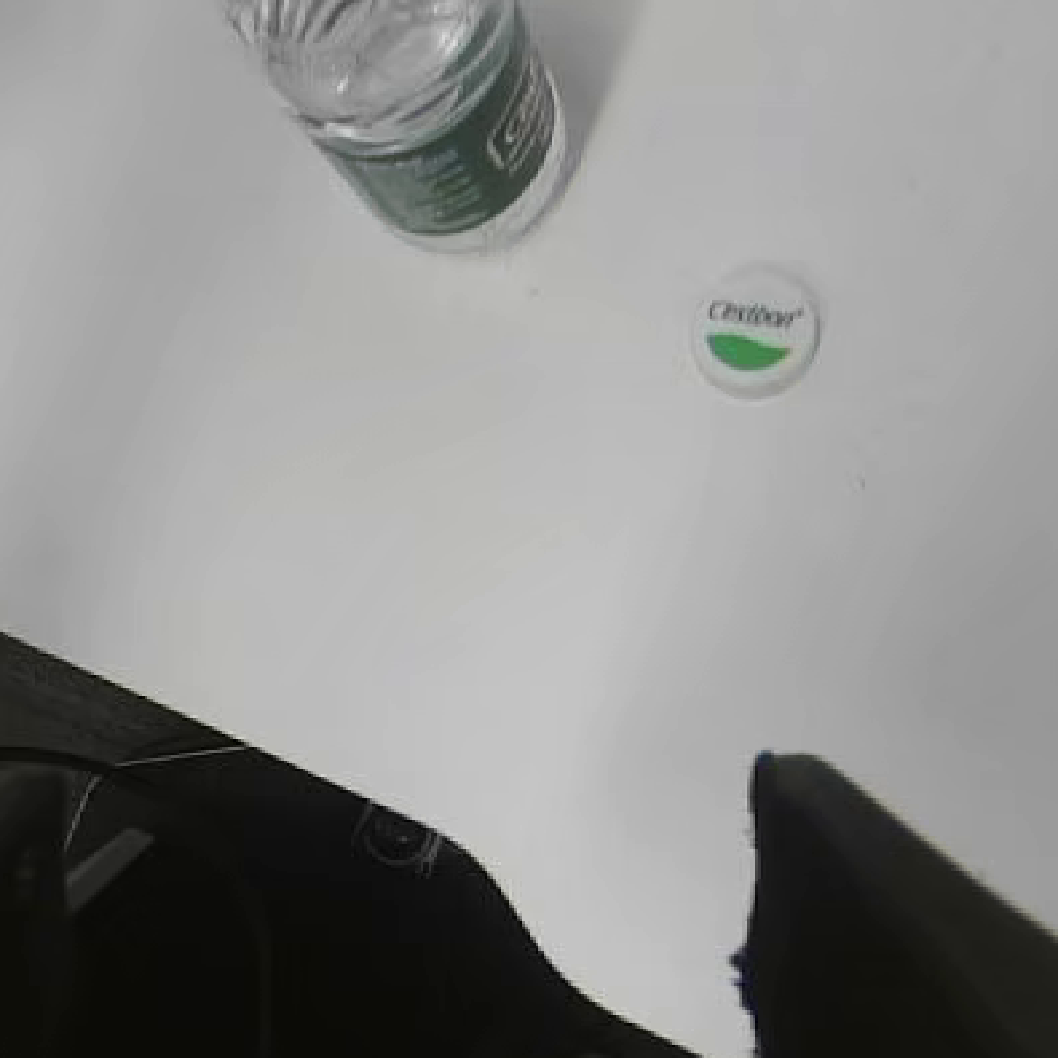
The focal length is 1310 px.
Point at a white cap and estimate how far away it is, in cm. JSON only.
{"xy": [756, 322], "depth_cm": 34.2}
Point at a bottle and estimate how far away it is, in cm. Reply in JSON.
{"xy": [424, 95], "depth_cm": 28.4}
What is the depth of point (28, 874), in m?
0.108
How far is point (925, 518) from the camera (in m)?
0.335
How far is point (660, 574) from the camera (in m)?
0.353
